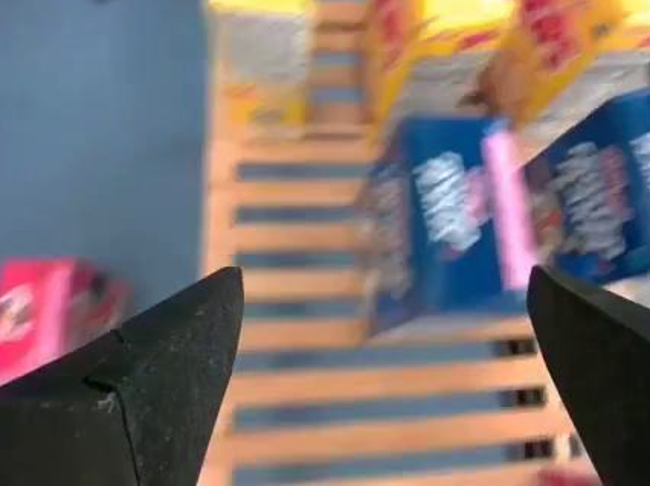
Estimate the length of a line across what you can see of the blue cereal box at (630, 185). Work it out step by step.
Real span: about 7.0 cm
Endpoints: (614, 98), (647, 273)
Span in the image = sqrt((647 - 614)^2 + (273 - 98)^2) = 178 px
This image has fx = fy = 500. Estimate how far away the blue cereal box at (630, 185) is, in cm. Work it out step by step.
Distance from the camera = focal length * real span / span in the image = 500 * 7.0 / 178 = 19.7 cm
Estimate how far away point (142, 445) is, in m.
0.065
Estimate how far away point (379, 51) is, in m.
0.268
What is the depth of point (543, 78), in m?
0.272
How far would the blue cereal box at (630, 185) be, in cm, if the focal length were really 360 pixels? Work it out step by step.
Distance from the camera = focal length * real span / span in the image = 360 * 7.0 / 178 = 14.2 cm
